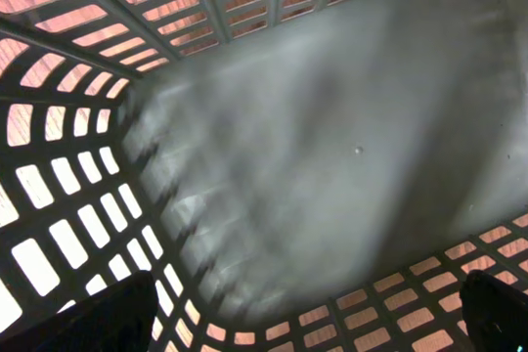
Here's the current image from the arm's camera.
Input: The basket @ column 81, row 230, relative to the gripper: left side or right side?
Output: Left
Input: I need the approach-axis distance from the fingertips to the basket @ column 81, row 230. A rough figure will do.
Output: 75 millimeters
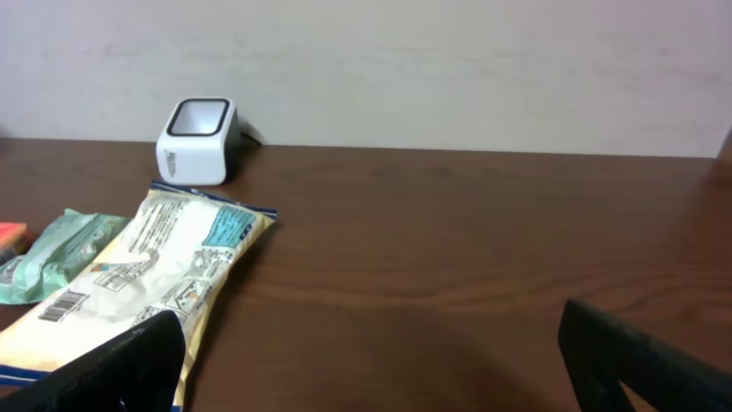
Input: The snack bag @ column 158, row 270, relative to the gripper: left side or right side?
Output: Left
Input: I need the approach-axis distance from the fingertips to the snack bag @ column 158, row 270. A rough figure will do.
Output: 180 millimeters
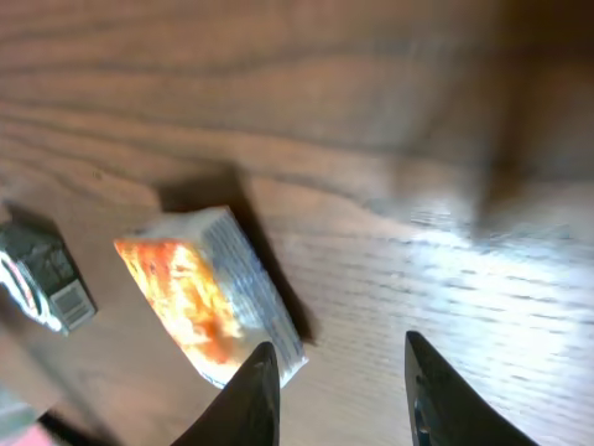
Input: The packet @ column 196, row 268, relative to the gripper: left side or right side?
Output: Left
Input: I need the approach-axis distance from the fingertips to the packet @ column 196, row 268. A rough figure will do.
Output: 46 millimeters
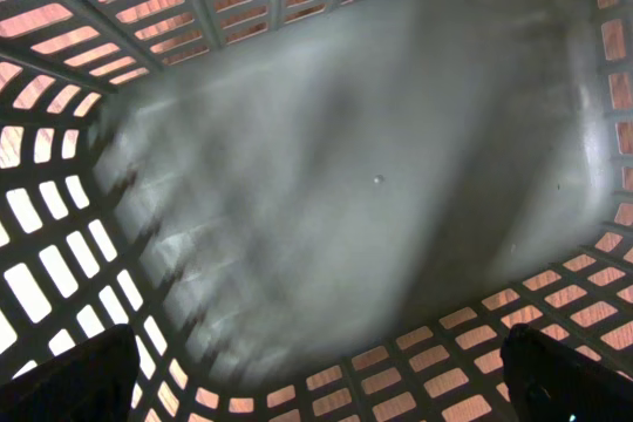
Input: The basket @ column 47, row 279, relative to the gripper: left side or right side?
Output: Left
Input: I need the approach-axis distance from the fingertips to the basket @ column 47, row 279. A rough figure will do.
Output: 71 millimeters
